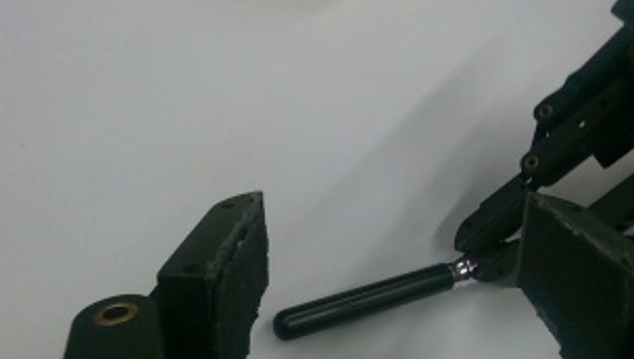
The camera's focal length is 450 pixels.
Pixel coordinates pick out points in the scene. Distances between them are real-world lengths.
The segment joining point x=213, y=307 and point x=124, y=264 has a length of 14.0 centimeters.
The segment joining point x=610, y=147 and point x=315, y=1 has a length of 22.3 centimeters.
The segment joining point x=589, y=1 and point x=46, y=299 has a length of 43.4 centimeters.
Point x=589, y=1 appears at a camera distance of 37.1 centimeters.
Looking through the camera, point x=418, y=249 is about 20.8 centimeters away.
